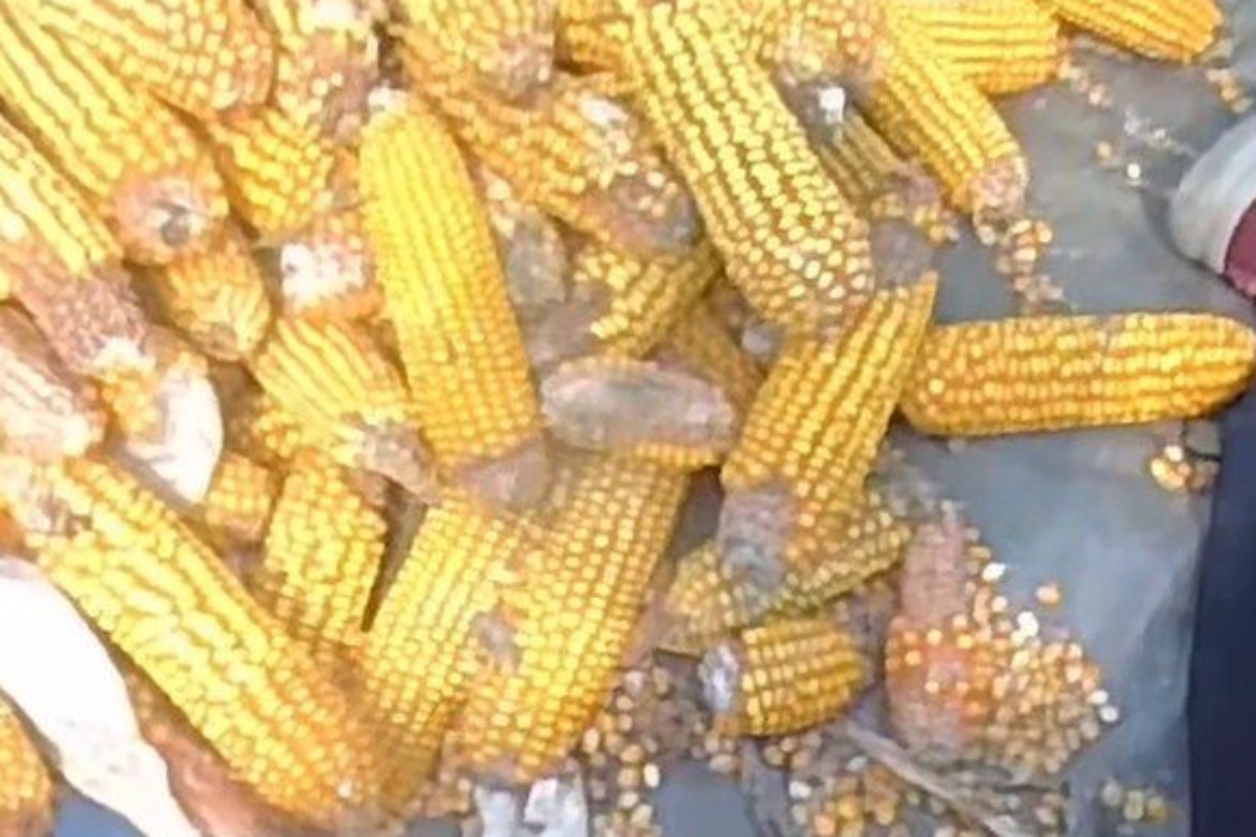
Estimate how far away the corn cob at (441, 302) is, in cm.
63.7
